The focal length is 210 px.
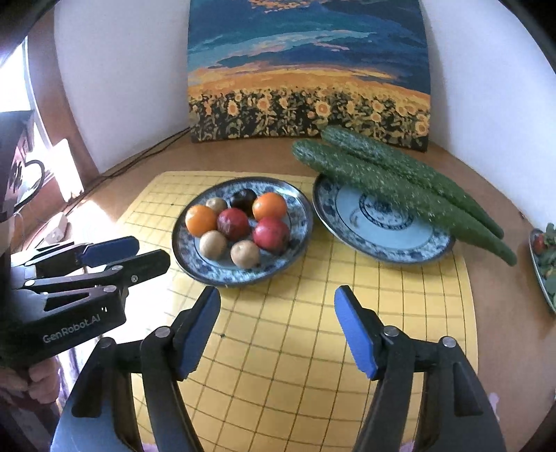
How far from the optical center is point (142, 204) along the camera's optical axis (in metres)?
0.27

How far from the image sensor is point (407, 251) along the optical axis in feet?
0.58

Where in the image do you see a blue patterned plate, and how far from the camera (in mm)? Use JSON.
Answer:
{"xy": [185, 257], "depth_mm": 188}

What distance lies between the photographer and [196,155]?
1.181 ft

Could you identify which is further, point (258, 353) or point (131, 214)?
point (131, 214)

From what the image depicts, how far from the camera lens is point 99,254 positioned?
124mm

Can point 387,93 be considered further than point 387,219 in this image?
Yes

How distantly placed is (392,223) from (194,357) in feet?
0.70

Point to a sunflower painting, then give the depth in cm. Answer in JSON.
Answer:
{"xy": [310, 69], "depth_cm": 29.4}

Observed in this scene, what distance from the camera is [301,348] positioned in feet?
0.46

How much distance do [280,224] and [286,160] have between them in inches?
6.76

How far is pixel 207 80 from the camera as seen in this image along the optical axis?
1.074 feet

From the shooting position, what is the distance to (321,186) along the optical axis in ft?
0.77

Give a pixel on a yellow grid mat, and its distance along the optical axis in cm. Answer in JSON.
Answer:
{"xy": [298, 348], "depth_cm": 13.9}

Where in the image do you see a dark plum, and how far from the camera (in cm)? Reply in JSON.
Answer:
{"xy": [242, 199], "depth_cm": 21.0}

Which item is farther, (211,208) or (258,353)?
(211,208)

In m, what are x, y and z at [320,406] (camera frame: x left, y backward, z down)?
(-0.028, -0.108, 0.118)

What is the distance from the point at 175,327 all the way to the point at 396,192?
20.2cm

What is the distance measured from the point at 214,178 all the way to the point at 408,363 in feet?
0.98

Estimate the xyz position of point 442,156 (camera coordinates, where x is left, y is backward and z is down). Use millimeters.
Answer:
(-329, -316, -154)

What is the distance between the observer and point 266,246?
177mm
